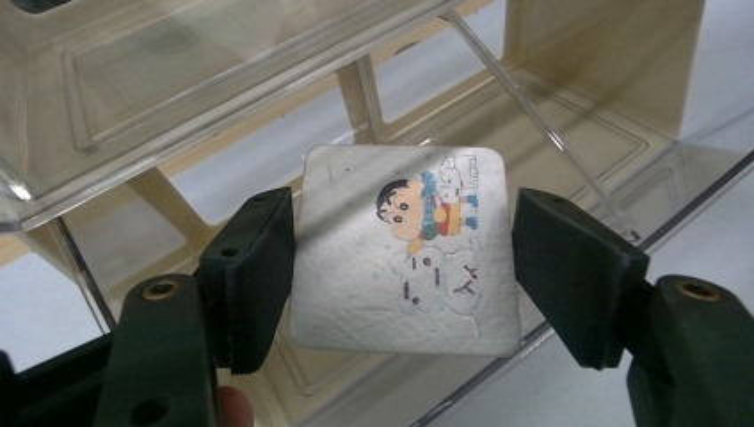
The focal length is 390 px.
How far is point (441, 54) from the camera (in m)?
0.32
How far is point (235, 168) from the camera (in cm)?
27.6
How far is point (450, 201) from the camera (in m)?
0.09
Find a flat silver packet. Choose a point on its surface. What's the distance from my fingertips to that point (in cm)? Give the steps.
Where the fingertips would meet: pixel (410, 239), depth ≈ 11.4 cm
Flat silver packet: pixel (404, 248), depth ≈ 8.9 cm
Ahead = object depth - fingertip depth = 8.9 - 11.4 = -2.5 cm
Right of the fingertips ≈ -0.3 cm
Down from the fingertips ≈ 0.0 cm
Distance = √(ahead² + right² + down²) = √((-2.5)² + (-0.3)² + 0.0²) = 2.5 cm
